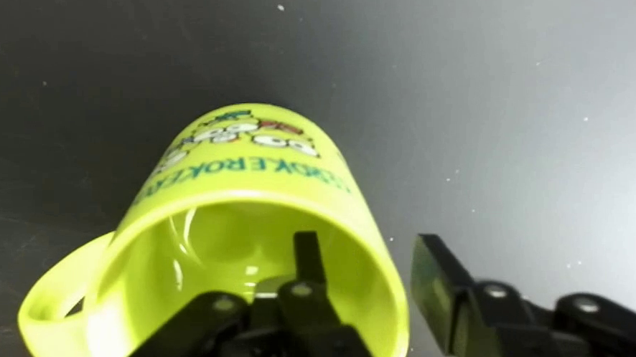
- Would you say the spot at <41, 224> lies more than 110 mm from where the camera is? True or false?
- True.
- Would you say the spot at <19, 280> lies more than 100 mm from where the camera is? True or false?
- True.
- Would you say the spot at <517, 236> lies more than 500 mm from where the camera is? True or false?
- False.
